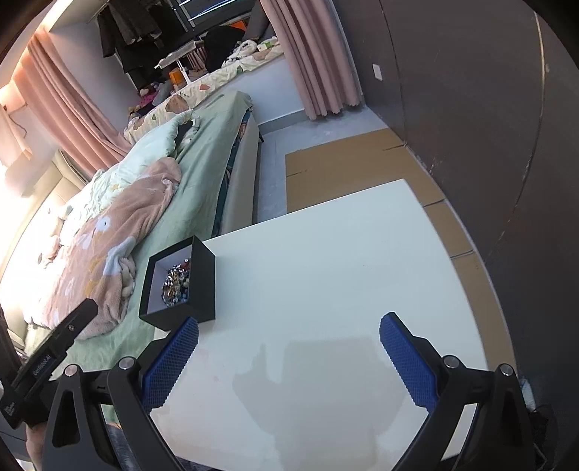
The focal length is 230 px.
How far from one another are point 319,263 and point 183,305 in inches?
7.17

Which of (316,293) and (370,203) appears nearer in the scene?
(316,293)

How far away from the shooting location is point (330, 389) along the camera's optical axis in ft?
0.630

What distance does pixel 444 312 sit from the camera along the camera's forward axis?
190 millimetres

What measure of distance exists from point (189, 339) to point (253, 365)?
0.171 meters

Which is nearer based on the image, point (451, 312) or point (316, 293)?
point (451, 312)

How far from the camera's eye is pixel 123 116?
1.602 metres

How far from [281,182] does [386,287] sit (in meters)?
1.049

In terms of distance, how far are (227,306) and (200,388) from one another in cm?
12.3

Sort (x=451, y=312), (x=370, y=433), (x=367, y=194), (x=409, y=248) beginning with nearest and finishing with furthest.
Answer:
(x=370, y=433) < (x=451, y=312) < (x=409, y=248) < (x=367, y=194)

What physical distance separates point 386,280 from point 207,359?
0.811 feet

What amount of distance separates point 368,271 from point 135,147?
3.821 feet

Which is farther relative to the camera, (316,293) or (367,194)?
(367,194)

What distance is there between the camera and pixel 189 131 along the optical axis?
35.06 inches

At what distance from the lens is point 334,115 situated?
1.554 metres

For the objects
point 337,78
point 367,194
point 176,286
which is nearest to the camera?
point 176,286

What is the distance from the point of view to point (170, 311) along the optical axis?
0.862 ft

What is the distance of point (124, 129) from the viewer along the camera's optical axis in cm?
155.6

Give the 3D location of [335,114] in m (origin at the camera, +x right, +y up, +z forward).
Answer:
(0.351, 0.922, 1.553)

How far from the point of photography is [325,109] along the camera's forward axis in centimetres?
143.3

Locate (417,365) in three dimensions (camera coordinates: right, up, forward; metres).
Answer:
(0.049, -0.049, 0.068)

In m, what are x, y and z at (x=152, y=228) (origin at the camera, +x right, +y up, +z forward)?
(-0.369, 0.023, 0.539)

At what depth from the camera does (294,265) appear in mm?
305
